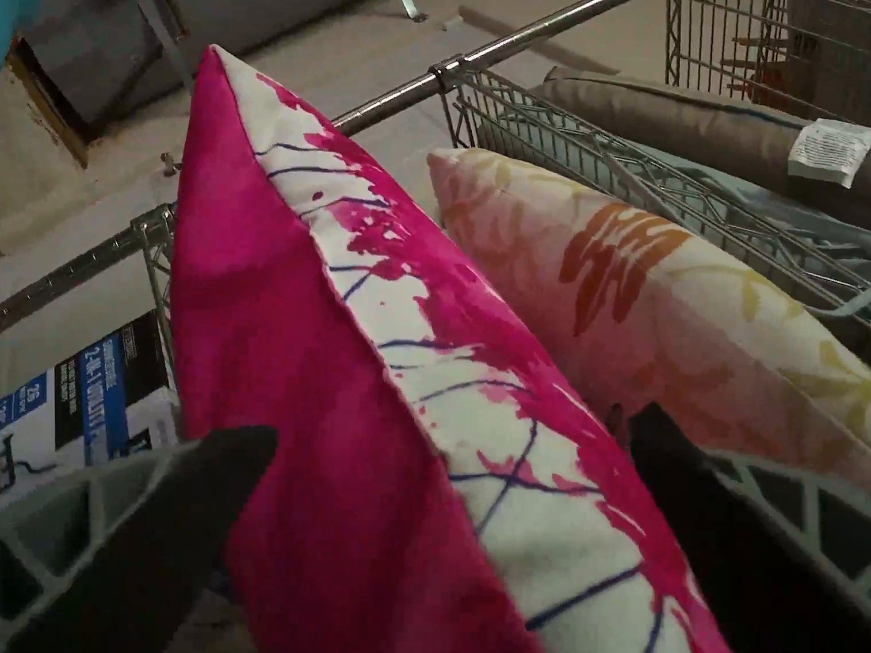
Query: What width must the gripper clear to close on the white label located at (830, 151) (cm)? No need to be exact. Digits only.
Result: 5
